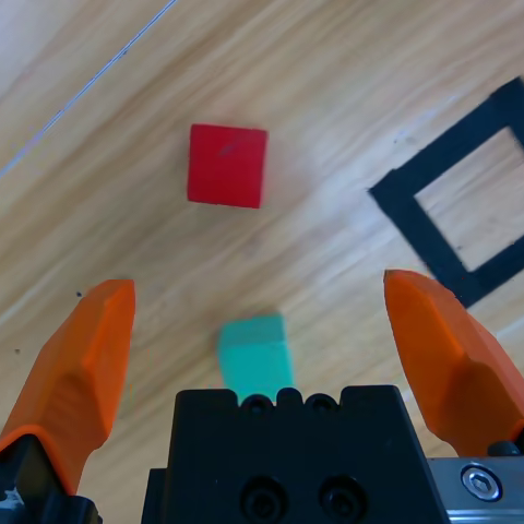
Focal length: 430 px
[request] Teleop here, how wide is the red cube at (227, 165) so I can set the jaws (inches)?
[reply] ~1.5 in
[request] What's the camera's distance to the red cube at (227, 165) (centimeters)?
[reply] ~22.2 cm
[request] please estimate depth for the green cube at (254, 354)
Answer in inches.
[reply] ~9.9 in
